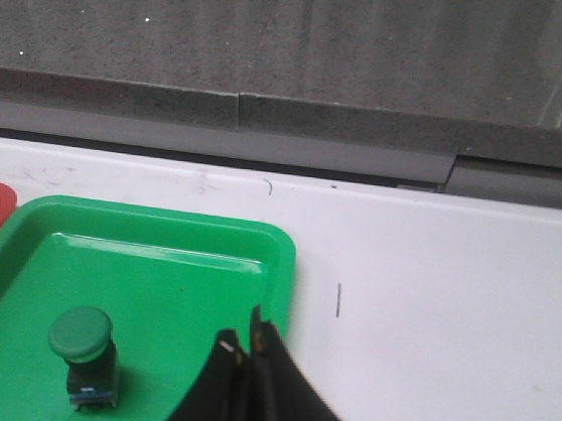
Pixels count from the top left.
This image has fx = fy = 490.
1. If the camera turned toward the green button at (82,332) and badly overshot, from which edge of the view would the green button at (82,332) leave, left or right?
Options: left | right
right
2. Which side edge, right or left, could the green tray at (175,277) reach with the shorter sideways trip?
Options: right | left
left
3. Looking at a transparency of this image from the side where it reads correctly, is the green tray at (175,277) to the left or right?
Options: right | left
left
